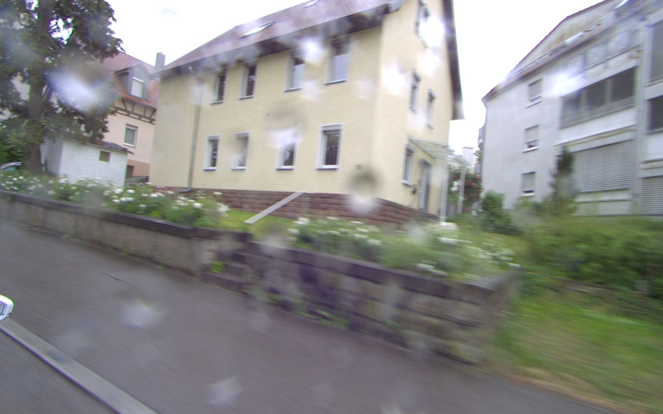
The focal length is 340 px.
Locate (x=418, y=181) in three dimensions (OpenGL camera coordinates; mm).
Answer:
(3606, 1422, -14332)

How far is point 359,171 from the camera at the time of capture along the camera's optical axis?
1090cm

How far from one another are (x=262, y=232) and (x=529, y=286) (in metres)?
6.07

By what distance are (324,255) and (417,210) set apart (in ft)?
33.4

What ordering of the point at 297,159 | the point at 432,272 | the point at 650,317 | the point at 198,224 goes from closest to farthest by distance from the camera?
the point at 432,272
the point at 198,224
the point at 650,317
the point at 297,159

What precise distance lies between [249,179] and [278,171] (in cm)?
157

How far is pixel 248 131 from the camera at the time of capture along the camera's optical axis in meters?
13.9

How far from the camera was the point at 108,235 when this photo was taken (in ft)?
24.1

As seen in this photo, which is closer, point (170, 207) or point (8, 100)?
point (170, 207)

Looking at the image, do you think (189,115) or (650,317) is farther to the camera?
(189,115)

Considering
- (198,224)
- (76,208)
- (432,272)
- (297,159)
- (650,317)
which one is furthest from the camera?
(297,159)

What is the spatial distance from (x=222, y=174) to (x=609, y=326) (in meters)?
13.4

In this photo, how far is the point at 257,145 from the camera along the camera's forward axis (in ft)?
44.6

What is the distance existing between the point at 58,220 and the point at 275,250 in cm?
686

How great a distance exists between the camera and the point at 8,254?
604cm

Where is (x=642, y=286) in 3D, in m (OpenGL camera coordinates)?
(6.37, -1.38, -7.02)

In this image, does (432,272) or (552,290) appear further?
(552,290)

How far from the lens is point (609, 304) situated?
6.99 metres

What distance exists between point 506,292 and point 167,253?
574cm

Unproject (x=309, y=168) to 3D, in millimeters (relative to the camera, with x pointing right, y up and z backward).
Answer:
(-832, 1630, -12022)

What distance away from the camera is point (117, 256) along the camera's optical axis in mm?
6821

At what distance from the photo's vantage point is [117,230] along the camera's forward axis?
23.6ft

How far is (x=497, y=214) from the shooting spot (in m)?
14.9
